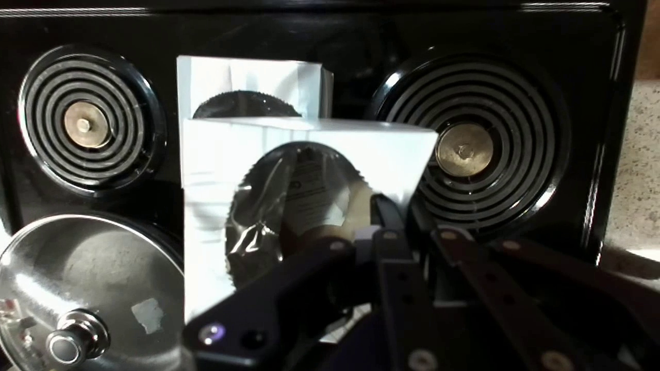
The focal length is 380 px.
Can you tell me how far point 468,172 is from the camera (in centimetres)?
42.9

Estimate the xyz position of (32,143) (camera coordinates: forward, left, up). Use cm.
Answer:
(47.3, 37.4, 5.4)

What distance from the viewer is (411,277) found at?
9.8 centimetres

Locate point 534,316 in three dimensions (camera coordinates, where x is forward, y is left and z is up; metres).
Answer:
(0.082, -0.044, -0.028)

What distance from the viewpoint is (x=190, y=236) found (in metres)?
0.169

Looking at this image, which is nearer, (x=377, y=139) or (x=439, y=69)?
(x=377, y=139)

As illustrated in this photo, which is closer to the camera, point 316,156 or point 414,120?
point 316,156

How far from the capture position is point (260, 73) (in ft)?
1.006

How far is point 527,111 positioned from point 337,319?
378mm

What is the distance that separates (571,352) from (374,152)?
10.5 centimetres

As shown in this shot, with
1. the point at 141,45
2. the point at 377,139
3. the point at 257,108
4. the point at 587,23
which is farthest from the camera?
the point at 141,45

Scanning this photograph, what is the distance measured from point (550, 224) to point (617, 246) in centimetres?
8.2

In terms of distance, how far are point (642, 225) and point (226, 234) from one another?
0.487m

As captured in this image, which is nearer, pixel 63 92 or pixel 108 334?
pixel 108 334

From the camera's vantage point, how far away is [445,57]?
1.345ft

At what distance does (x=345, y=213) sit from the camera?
172mm

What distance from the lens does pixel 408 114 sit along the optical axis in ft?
1.392

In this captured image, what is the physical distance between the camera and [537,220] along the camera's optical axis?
44.8 centimetres

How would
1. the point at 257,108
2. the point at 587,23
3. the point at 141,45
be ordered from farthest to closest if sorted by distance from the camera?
1. the point at 141,45
2. the point at 587,23
3. the point at 257,108

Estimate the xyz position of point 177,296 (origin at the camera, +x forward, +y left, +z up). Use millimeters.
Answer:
(484, 199, -140)

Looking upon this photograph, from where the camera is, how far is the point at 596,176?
1.411 ft

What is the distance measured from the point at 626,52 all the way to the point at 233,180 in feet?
1.446

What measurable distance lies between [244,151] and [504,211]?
0.370 metres
